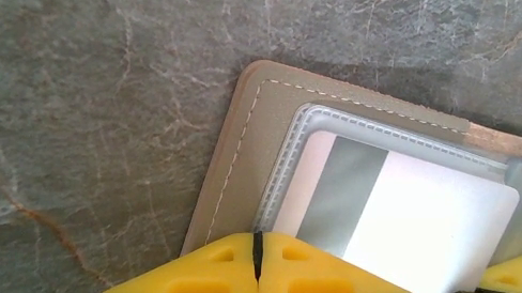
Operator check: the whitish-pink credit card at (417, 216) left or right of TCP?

Going by the photo, right.

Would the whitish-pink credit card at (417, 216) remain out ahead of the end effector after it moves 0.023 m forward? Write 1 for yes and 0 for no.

0

